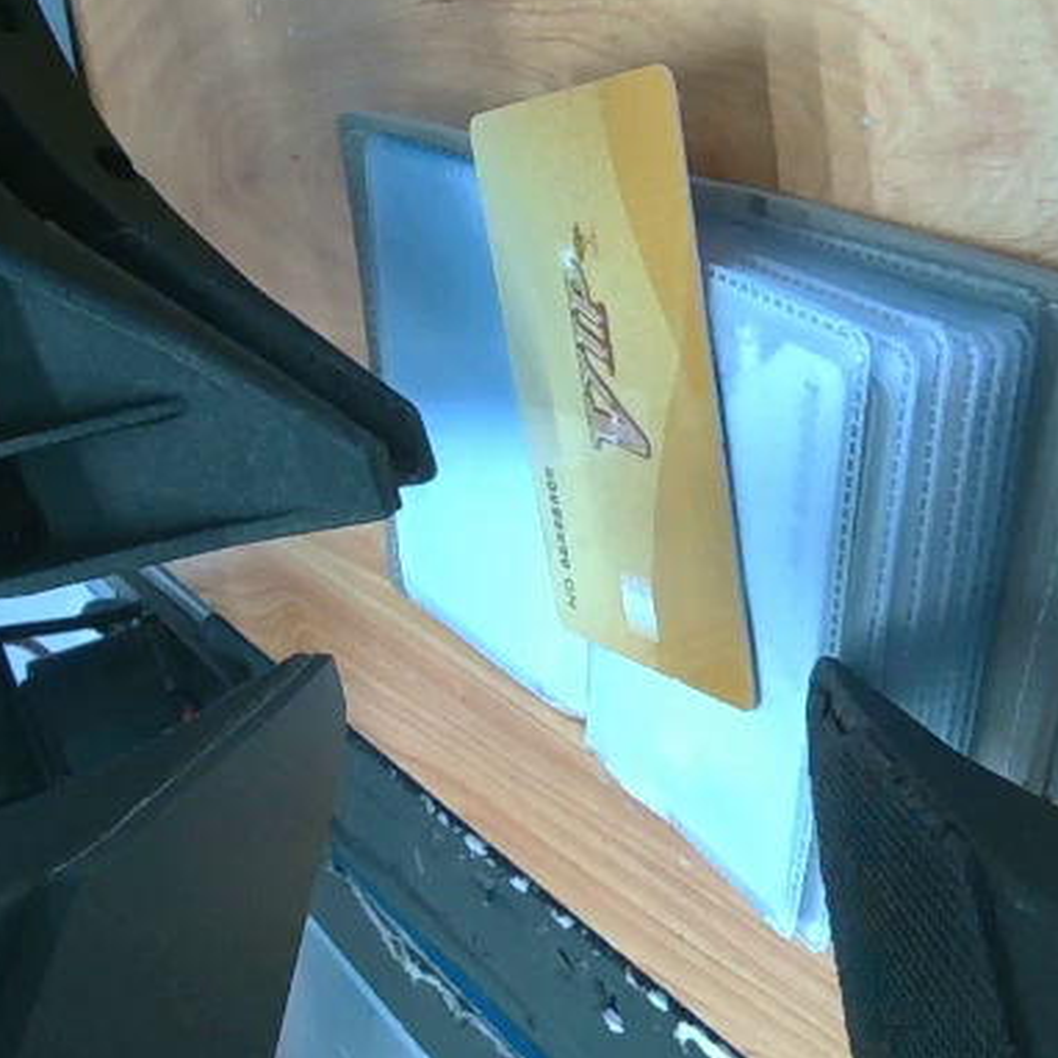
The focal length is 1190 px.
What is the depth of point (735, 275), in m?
0.145
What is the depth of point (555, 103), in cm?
16.0
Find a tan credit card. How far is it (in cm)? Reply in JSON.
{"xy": [574, 150], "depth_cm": 16.0}
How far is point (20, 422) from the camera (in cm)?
19.6
